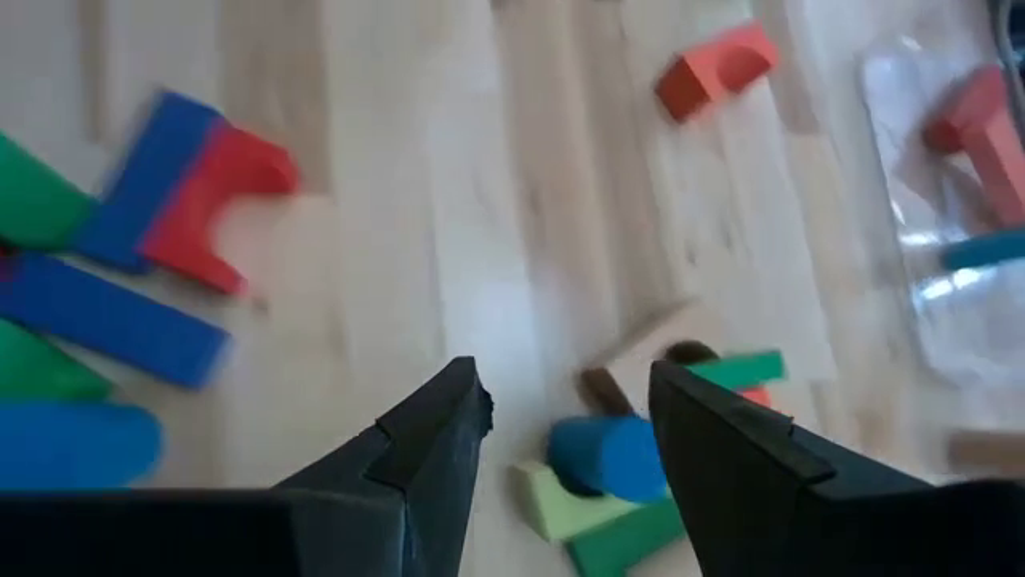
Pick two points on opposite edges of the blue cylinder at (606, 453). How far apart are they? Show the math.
Physical span ≈ 2.7 cm
Opposite edges: (606, 417), (606, 492)
Span in pixels = 492 - 417 = 75 px
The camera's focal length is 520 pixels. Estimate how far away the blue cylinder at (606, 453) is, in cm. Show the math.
Distance = focal length * physical span / span in pixels = 520 * 2.7 / 75 = 18.7 cm
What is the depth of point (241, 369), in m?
0.216
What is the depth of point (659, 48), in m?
0.307
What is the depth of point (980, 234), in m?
0.321
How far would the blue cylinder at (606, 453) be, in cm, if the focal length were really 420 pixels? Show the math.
Distance = focal length * physical span / span in pixels = 420 * 2.7 / 75 = 15.1 cm
